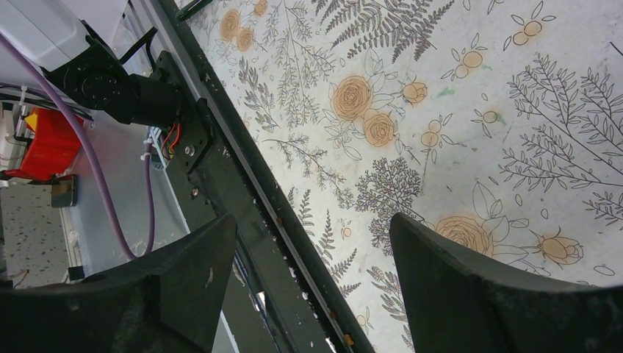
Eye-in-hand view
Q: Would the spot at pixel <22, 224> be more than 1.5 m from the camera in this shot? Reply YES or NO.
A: YES.
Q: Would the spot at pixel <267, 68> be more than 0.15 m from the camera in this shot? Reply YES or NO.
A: YES.
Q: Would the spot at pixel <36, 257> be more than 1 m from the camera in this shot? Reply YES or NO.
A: YES.
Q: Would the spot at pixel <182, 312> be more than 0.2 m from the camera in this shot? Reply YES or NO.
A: NO.
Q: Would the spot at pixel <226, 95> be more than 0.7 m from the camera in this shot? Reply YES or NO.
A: NO.
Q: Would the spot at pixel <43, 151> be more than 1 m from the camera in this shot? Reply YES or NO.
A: NO.
